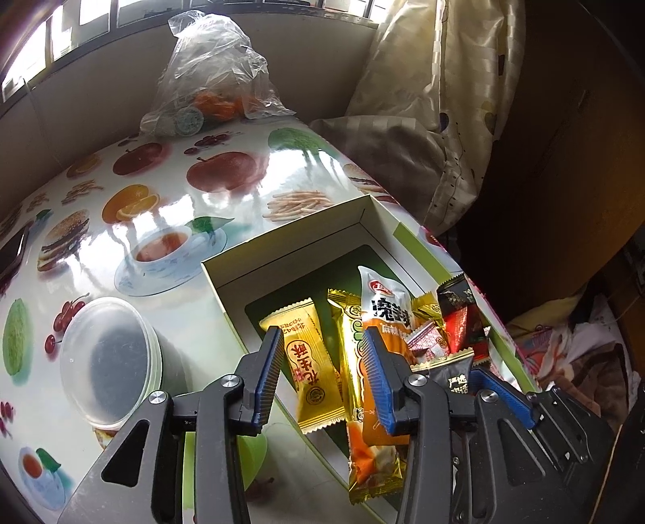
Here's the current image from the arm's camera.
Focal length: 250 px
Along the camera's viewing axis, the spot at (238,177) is 9.8 in out.
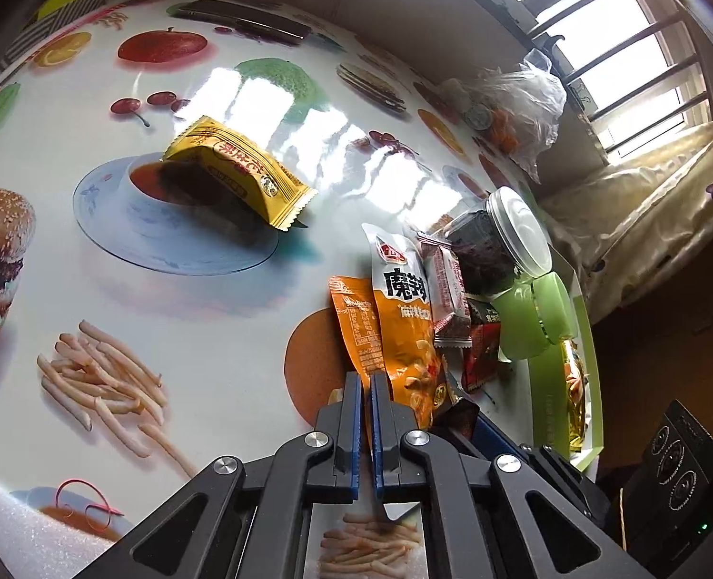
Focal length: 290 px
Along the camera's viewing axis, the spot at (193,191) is 4.7 in out.
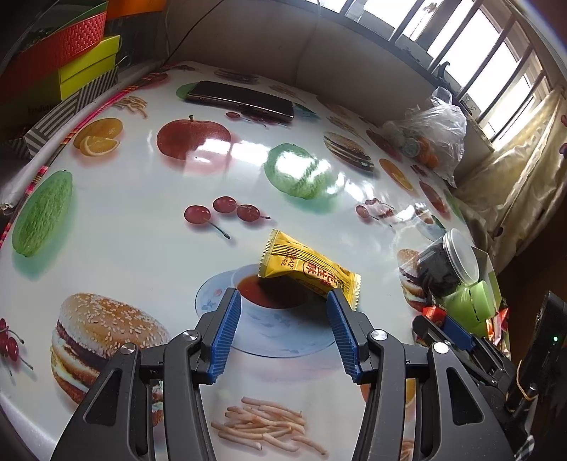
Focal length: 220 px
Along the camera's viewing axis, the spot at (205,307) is 5.0 in out.
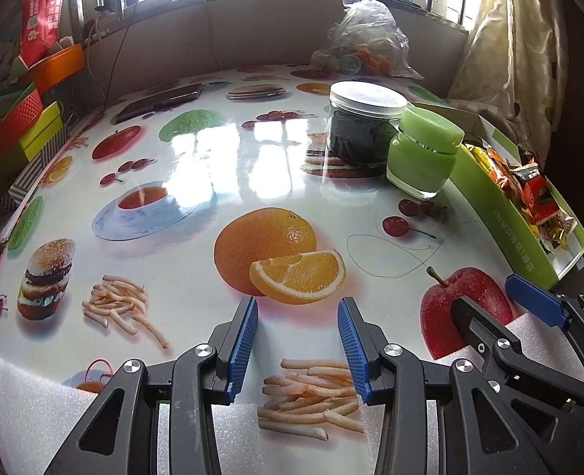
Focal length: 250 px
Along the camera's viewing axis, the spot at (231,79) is 15.8 in out.
